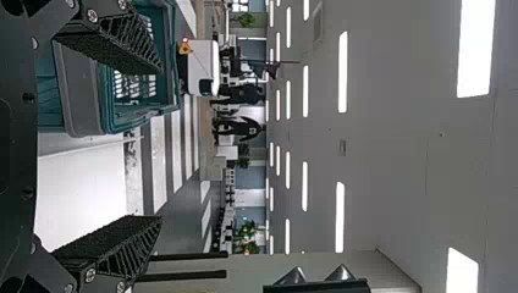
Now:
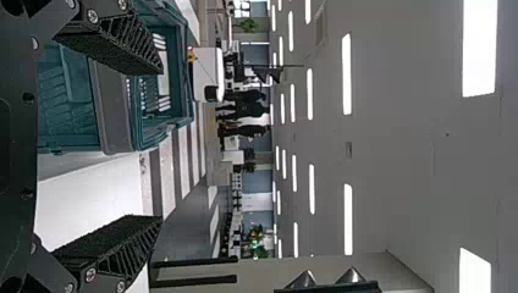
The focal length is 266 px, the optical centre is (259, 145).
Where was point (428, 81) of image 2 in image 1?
[423, 81]
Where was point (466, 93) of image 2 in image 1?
[460, 93]
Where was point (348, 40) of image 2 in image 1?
[346, 38]
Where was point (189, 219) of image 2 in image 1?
[181, 213]
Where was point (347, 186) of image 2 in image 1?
[340, 184]
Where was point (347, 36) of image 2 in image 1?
[345, 33]
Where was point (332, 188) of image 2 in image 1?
[326, 186]
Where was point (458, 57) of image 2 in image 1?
[454, 58]
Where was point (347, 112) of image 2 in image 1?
[342, 111]
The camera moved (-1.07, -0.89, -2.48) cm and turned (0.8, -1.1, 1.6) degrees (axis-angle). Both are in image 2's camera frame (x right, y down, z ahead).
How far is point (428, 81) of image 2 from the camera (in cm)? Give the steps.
In image 1: (423, 81)
Lens distortion: small
With the camera's turn undone = (423, 81) rotated by (-0.8, 1.1, -1.6) degrees = (428, 80)
Parallax in y = 80 - 81 = -1 px, too small to triangulate
Depth ~ 240.3 cm
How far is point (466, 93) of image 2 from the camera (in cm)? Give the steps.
In image 1: (460, 93)
Lens distortion: small
With the camera's turn undone = (460, 93) rotated by (-0.8, 1.1, -1.6) degrees = (466, 90)
Parallax in y = 90 - 93 = -3 px, too small to triangulate
Depth ~ 198.6 cm
